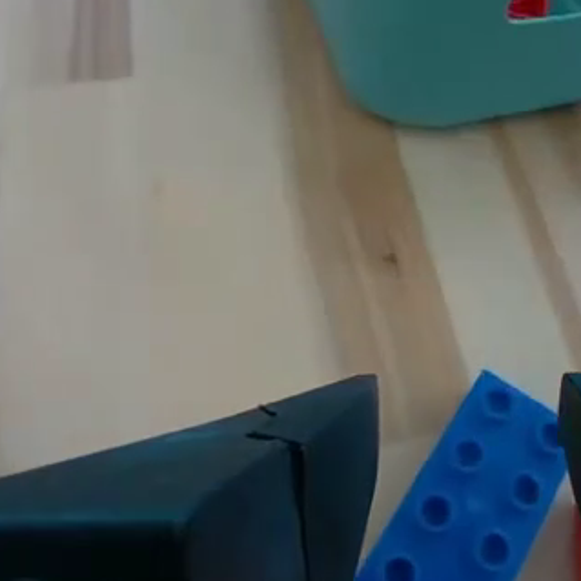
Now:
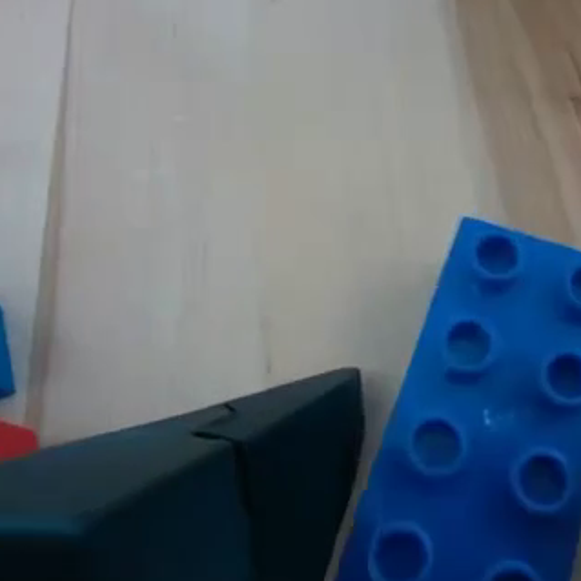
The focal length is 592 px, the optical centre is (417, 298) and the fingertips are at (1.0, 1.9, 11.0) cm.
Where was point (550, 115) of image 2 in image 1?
[367, 272]
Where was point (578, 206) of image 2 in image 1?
[386, 341]
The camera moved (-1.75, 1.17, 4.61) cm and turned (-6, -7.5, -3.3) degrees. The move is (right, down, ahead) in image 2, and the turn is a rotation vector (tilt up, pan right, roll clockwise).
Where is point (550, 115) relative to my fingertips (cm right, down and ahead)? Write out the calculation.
Match in image 1: (367, 272)
Lens distortion: small
With the camera's turn undone = (367, 272) rotated by (6, 7.5, 3.3) degrees = (448, 209)
Shift in x = 448 - 550 = -102 px
Pixels from centre = 448 - 417 = 31 px
Depth = (focal length * move right - pixels from centre * move ahead) / shift = (592 * (-1.75) - 31 * 4.61) / (-102) = (-1036 - 142.91) / (-102) = -1178.91 / (-102) = 11.6 cm
Right of the camera = (x - centre x) * depth / focal length = (550 - 417) * 11.6 / 592 = 2.6 cm
Down from the camera = (y - centre y) * depth / focal length = (115 - 298) * 11.6 / 592 = -3.6 cm
Offset = (right, down, depth) - fingertips = (2.6, -3.6, 11.6) - (1.0, 1.9, 11.0) = (1.6, -5.5, 0.6) cm
Would the fingertips close on that exact spot? no
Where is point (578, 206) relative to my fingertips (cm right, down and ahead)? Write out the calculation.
Match in image 1: (386, 341)
Lens distortion: small
With the camera's turn undone = (386, 341) rotated by (6, 7.5, 3.3) degrees = (463, 279)
Shift in x = 463 - 578 = -115 px
Pixels from centre = 463 - 417 = 46 px
Depth = (focal length * move right - pixels from centre * move ahead) / shift = (592 * (-1.75) - 46 * 4.61) / (-115) = (-1036 - 212.06) / (-115) = -1248.06 / (-115) = 10.9 cm
Right of the camera = (x - centre x) * depth / focal length = (578 - 417) * 10.9 / 592 = 3.0 cm
Down from the camera = (y - centre y) * depth / focal length = (206 - 298) * 10.9 / 592 = -1.7 cm
Offset = (right, down, depth) - fingertips = (3.0, -1.7, 10.9) - (1.0, 1.9, 11.0) = (2.0, -3.6, -0.1) cm
Would the fingertips close on that exact spot? no
